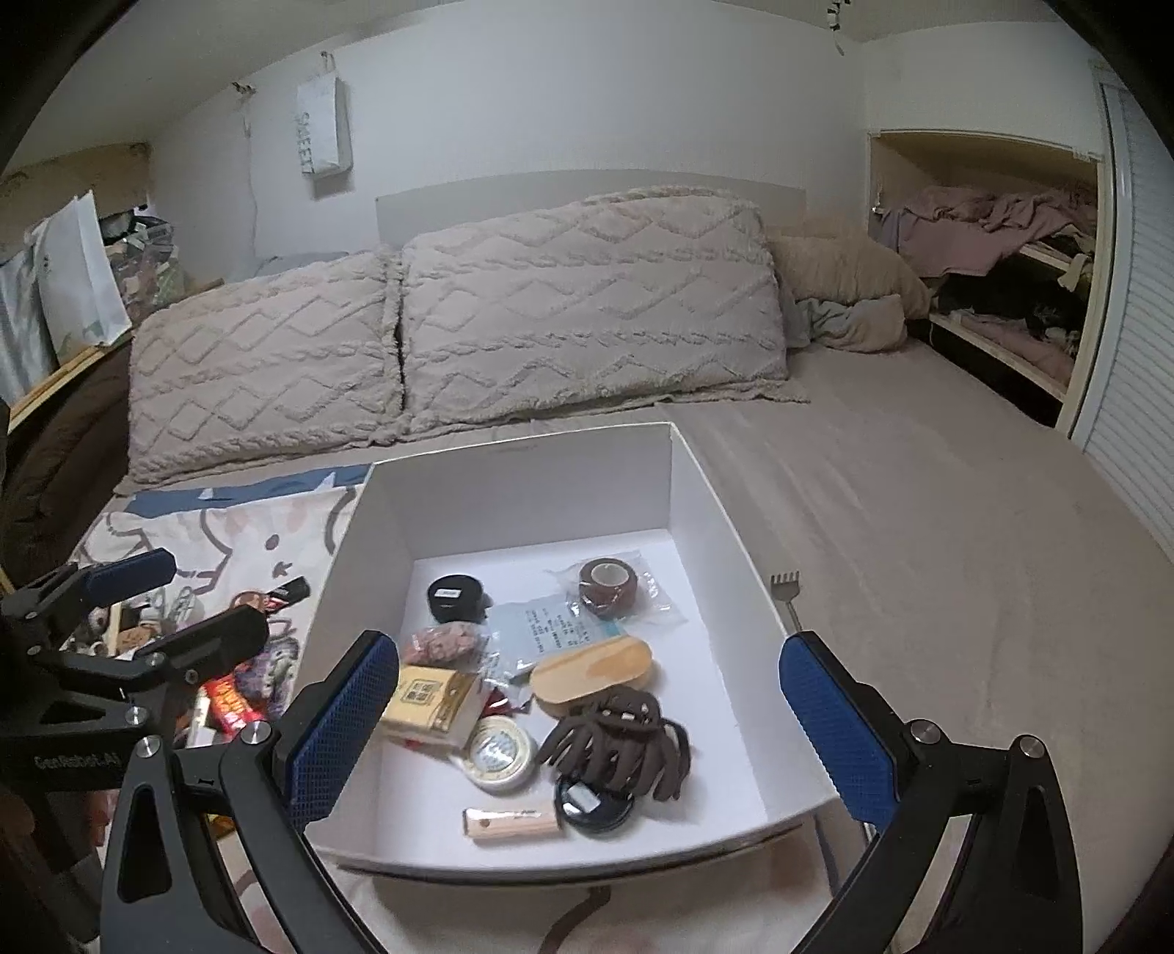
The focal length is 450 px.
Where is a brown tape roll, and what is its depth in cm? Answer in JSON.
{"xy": [609, 584], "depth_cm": 33.9}
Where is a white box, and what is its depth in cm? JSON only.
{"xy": [507, 511], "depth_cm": 39.9}
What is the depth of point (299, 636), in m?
0.340
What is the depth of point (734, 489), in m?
0.503
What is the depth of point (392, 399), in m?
0.671
